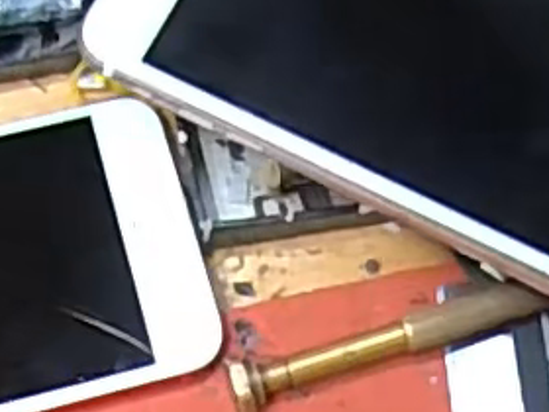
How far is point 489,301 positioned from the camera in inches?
10.22

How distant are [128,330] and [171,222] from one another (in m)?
0.029

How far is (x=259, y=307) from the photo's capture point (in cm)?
27.0

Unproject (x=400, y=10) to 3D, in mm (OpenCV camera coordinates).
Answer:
(30, -47, 265)

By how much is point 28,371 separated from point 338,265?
0.266 ft

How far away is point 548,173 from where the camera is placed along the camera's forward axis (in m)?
0.254

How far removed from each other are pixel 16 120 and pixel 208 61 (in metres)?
0.064

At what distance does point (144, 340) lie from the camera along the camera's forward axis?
0.836 feet

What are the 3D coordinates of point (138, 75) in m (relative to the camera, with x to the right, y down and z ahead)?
(-0.031, -0.030, 0.250)

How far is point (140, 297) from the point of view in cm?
25.8

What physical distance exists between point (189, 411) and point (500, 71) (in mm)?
108

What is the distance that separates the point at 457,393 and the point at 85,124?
11.3 cm

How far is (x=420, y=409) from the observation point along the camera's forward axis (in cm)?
26.0

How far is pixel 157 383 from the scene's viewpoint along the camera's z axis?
0.831 ft

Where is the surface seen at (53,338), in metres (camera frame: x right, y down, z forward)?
(-0.052, 0.031, 0.256)

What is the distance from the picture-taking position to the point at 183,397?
25.4cm

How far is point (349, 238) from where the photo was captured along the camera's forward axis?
28.2cm
